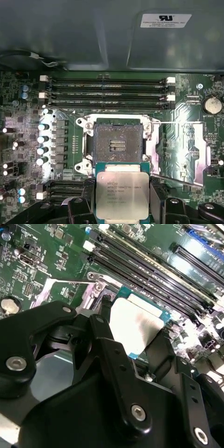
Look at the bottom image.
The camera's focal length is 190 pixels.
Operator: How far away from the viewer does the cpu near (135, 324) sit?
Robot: 0.144 m.
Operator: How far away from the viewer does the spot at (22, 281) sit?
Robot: 0.205 m.
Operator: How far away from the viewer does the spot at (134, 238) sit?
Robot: 0.175 m.
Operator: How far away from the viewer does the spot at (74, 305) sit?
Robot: 0.219 m.
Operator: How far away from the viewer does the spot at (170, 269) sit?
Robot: 0.189 m.
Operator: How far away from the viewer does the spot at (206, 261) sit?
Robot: 0.184 m.
